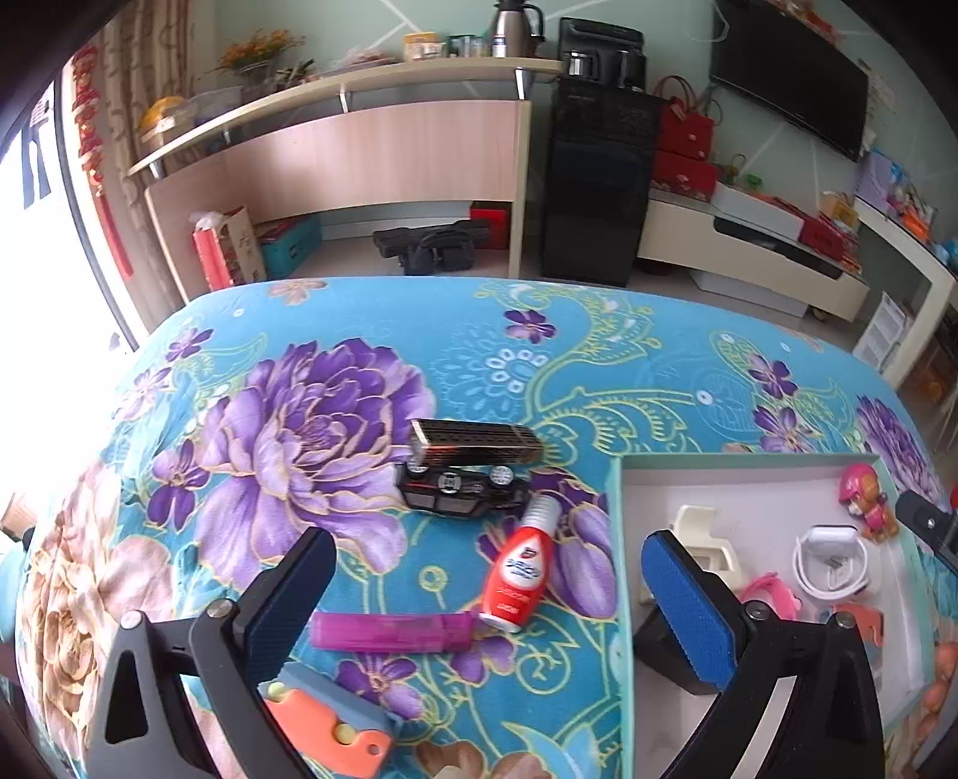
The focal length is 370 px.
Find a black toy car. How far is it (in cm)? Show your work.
Location: (464, 493)
Edges: (399, 489), (528, 493)
Size in pixels = √((528 − 399)² + (493 − 489)²) = 129 px
Actual size ≈ 6.7 cm
Depth = focal length × actual size ÷ size in pixels = 370 × 6.7 ÷ 129 = 19.2 cm
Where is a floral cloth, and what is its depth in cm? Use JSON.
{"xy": [267, 407], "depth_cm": 24.8}
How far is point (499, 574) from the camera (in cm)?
16.5
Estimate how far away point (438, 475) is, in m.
0.19
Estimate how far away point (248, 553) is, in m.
0.17
